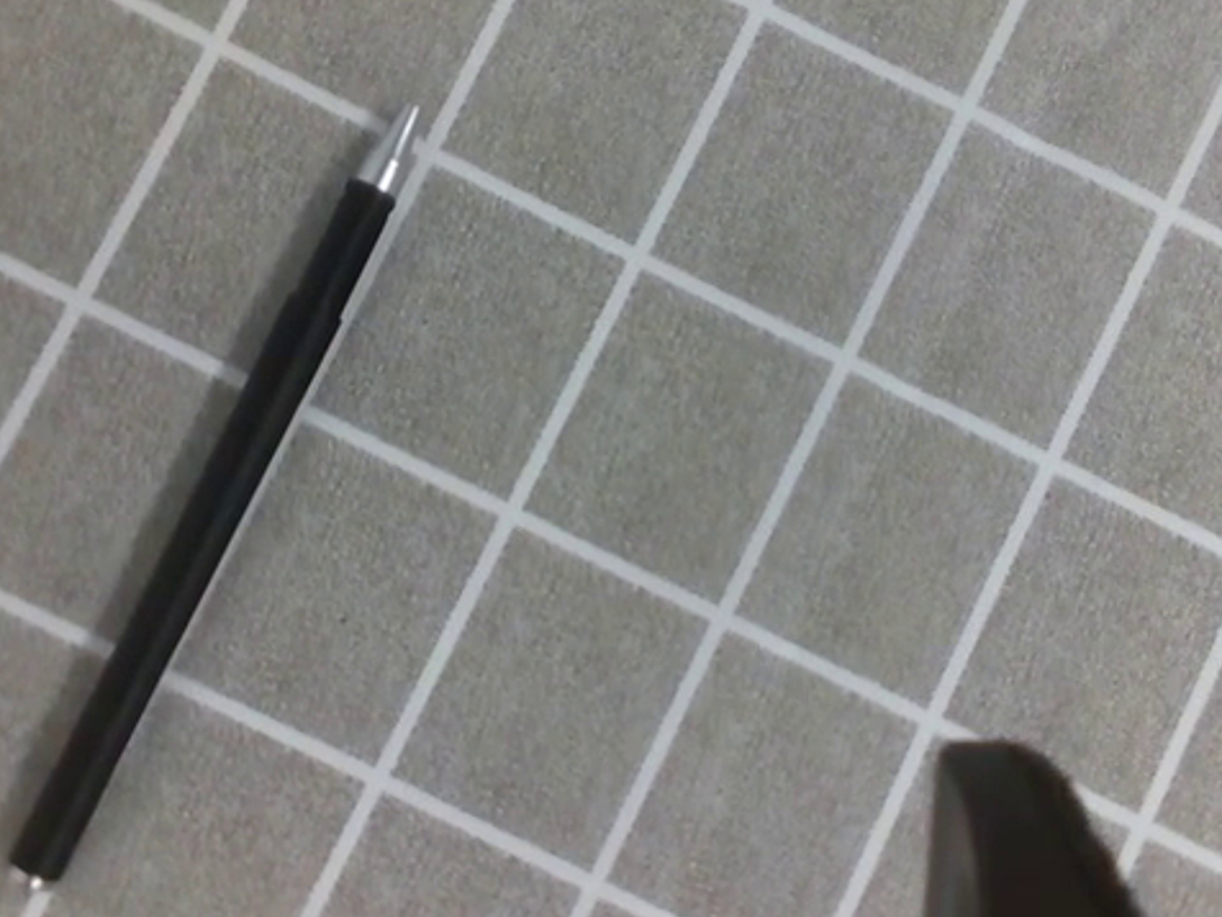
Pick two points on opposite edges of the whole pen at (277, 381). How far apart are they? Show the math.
True size: about 14.2 cm
Opposite edges: (29, 882), (412, 111)
Apparent size = sqrt((412 - 29)^2 + (882 - 111)^2) = 861 px
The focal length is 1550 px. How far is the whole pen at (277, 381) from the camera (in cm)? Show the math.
Depth = focal length * true size / apparent size = 1550 * 14.2 / 861 = 25.6 cm
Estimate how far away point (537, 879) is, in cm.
25.6
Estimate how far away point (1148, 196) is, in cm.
27.2
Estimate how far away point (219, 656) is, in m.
0.257
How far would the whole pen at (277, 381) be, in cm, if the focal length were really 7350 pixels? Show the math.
Depth = focal length * true size / apparent size = 7350 * 14.2 / 861 = 121.2 cm
